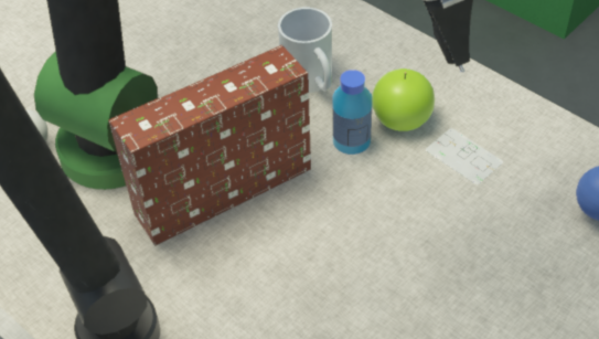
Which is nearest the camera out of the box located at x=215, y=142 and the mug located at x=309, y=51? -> The box
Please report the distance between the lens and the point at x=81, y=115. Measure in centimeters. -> 111.4 cm
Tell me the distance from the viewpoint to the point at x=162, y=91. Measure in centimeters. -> 130.7 cm
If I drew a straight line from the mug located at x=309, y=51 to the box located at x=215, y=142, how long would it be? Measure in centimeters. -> 23.6 cm
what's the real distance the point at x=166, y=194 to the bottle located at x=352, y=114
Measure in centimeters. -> 25.2 cm
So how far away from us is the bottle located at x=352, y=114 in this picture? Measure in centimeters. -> 116.4 cm
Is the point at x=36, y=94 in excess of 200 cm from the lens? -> No
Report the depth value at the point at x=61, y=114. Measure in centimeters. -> 113.1 cm
